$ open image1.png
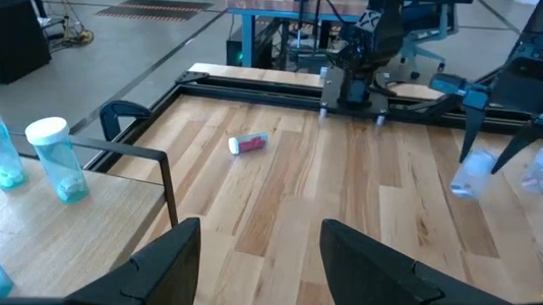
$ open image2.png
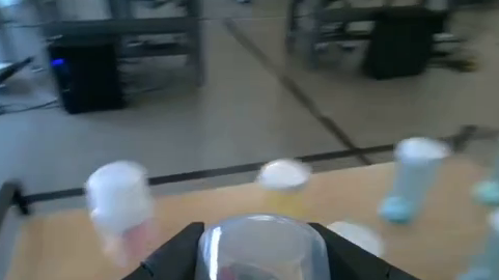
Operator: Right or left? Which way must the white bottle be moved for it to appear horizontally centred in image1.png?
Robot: left
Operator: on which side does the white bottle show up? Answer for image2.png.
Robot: left
